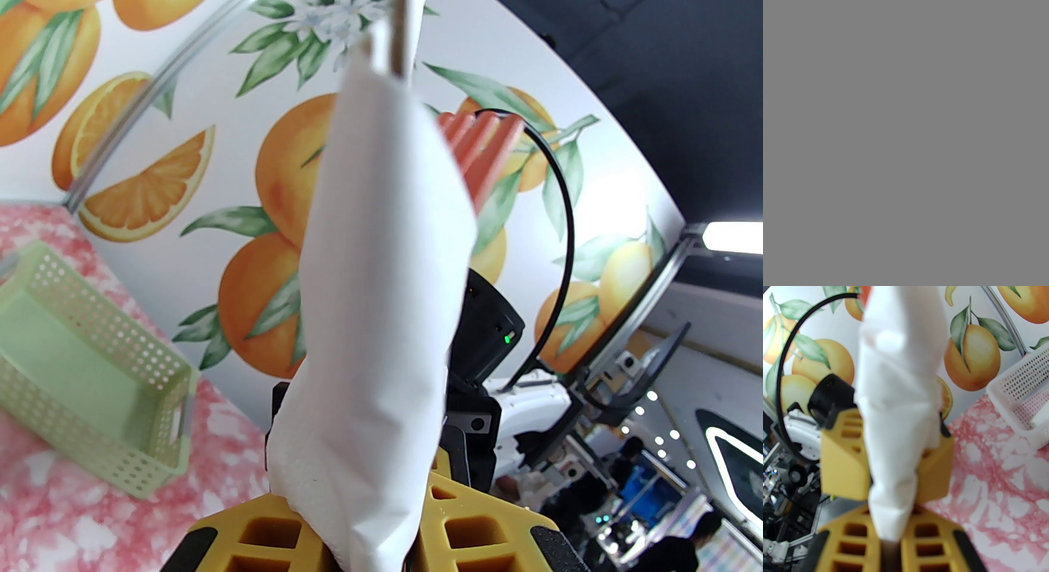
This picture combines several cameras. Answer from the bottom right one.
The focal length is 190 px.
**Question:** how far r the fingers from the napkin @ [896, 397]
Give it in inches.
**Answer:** Around 2.6 in.

